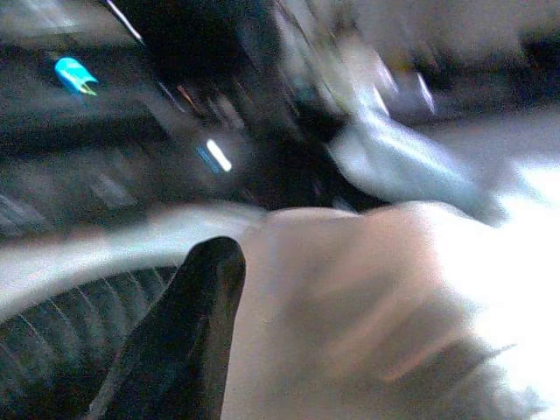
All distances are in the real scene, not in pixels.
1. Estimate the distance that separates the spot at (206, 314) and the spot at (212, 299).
0.5 centimeters
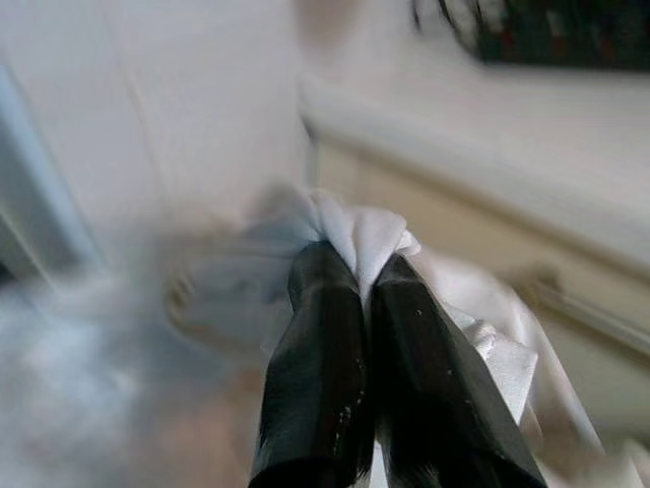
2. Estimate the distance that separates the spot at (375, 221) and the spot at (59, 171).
21.6 centimeters
